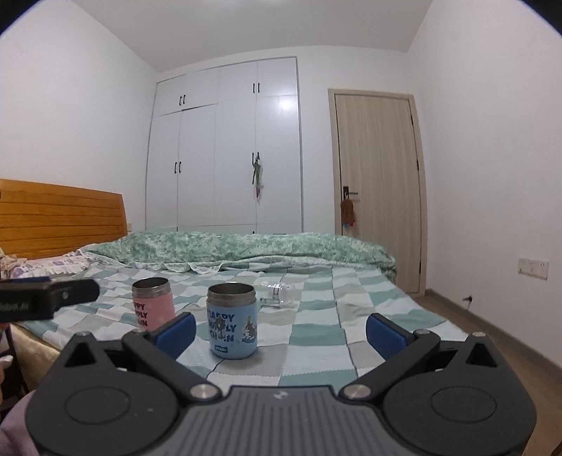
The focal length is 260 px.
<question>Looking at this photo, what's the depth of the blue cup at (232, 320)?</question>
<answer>around 0.37 m</answer>
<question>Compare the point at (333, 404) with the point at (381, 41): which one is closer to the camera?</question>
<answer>the point at (333, 404)</answer>
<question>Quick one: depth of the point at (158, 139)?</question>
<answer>around 2.50 m</answer>
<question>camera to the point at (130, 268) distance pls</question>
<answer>around 1.15 m</answer>
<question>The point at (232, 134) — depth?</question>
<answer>around 2.40 m</answer>
